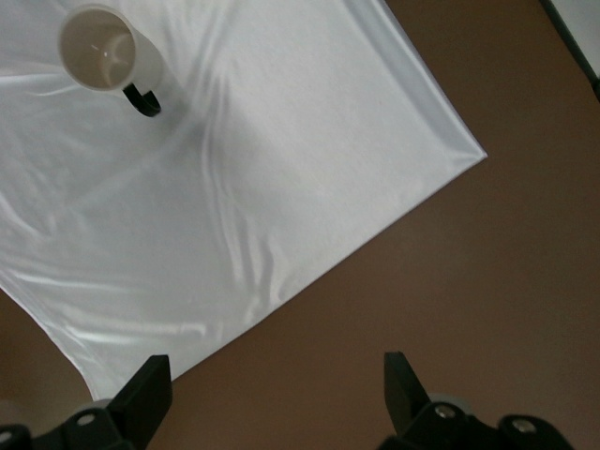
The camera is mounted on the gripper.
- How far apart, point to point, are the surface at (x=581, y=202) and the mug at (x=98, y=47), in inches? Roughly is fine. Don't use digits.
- Twenty-seven inches
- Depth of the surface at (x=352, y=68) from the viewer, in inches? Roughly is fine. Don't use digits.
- Nineteen inches
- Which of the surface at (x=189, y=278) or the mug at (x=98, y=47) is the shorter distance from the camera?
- The mug at (x=98, y=47)
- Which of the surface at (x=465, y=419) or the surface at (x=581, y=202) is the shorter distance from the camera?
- The surface at (x=465, y=419)
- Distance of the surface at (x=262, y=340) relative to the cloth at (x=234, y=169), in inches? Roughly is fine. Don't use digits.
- Ten inches
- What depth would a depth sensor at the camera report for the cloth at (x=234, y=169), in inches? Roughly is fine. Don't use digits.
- Twenty inches
